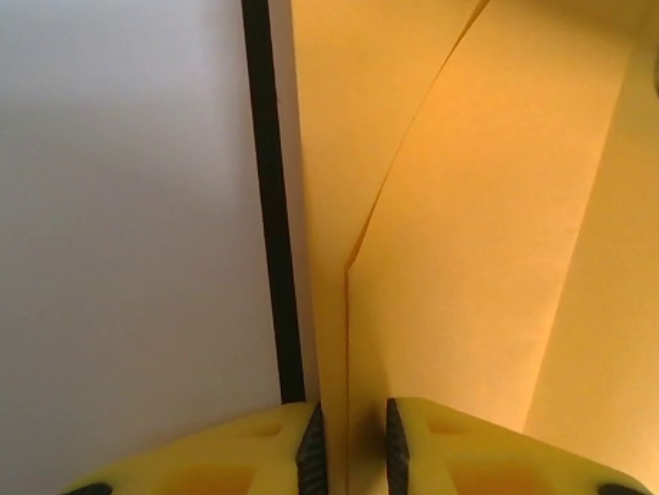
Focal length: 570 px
Prompt: I'd like to know the distance between the folded orange-yellow paper sheet at 494,227 and the surface at 215,195.
Response: Estimated: 1.9 inches.

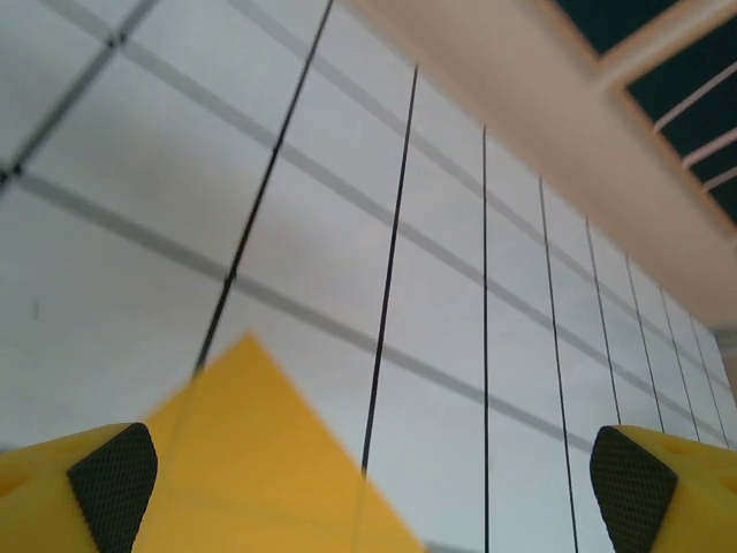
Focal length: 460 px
Prompt: I'd like to know the distance between the surface at 303,232 and the sheet at 278,461.
Response: Estimated: 5.1 inches.

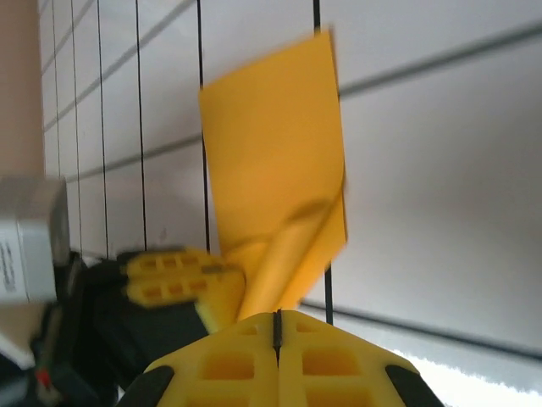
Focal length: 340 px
Prompt: I'd like to know the distance between the surface at 222,241 and the paper at 271,144.
Response: Estimated: 2.9 inches.

